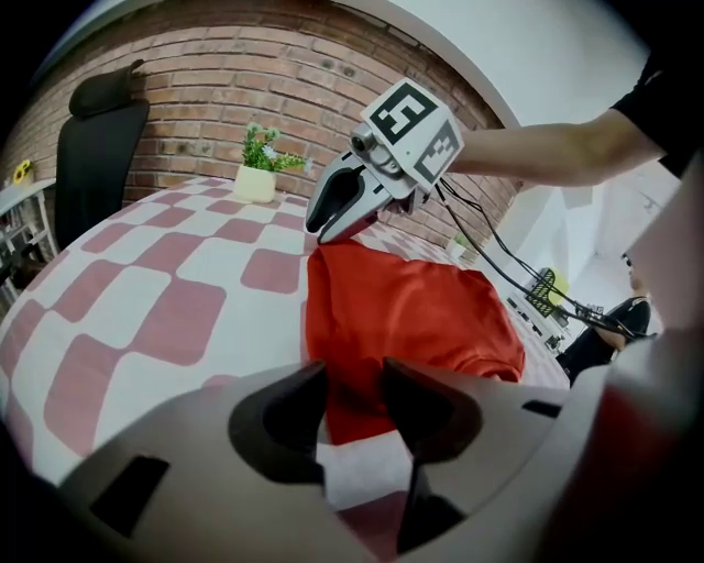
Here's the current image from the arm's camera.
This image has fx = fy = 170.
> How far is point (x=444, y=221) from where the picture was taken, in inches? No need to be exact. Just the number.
28
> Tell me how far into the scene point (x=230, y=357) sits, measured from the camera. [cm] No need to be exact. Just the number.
10
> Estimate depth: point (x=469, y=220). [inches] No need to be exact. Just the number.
29
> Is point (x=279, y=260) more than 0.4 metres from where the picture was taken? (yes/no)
No.
